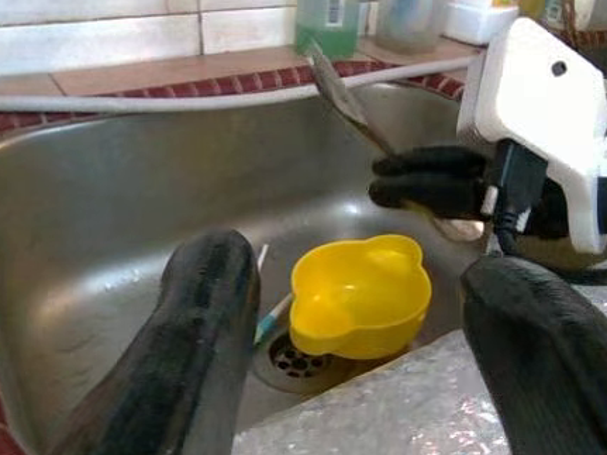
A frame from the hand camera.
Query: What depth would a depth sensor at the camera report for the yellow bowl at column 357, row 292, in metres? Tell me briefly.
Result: Maybe 0.446m.
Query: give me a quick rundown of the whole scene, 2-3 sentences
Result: The camera looks down into a metal sink with a yellow bowl sitting by the drain. A black gripper with a white body comes in from the right holding a metal utensil, and two dark fingers show in the foreground. Behind the sink there's a ledge with a few bottles and a white tiled wall.
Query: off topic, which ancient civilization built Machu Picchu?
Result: The Inca built Machu Picchu in the 15th century.
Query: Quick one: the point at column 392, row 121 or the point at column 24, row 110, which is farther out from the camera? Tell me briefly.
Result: Farther: the point at column 392, row 121
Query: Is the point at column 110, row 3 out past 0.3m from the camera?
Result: yep
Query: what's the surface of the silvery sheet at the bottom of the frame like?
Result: crinkled and shiny, like foil
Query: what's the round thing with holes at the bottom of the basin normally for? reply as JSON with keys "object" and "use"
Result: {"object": "sink drain", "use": "lets water run out while catching larger debris"}
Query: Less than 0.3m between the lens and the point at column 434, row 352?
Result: yep
